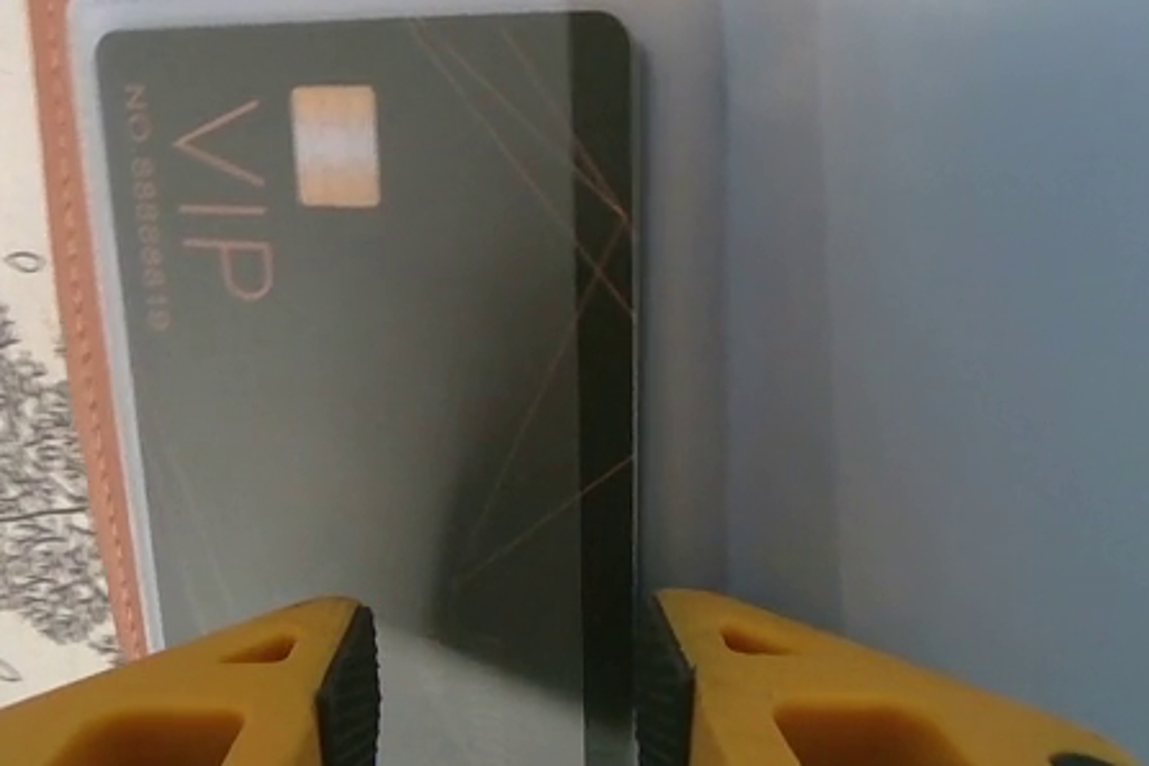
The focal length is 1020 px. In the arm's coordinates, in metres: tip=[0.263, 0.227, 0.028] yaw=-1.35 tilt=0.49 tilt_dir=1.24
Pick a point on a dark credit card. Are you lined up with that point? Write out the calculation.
Dark credit card: pixel (371, 407)
Going straight down, the gripper lands at: (533, 612)
Offset right in the picture ≈ -0.017 m
Offset up in the picture ≈ 0.019 m
Picture right, in the arm's axes = (cos(yaw), sin(yaw)) = (cos(-1.35), sin(-1.35)) = (0.219, -0.976)
Picture up, in the arm's axes = (-sin(yaw), cos(yaw)) = (0.976, 0.219)
Move = offset right × picture right + offset up × picture up = -0.017 × (0.219, -0.976) + 0.019 × (0.976, 0.219) = (0.015, 0.021) m
Target = tip + move = (0.263, 0.227) + (0.015, 0.021) = (0.278, 0.248) m
Distance to move = √(0.015² + 0.021²) = 0.026 m
Lined up (within 0.02 m)? 0.026 ≥ 0.02, so no
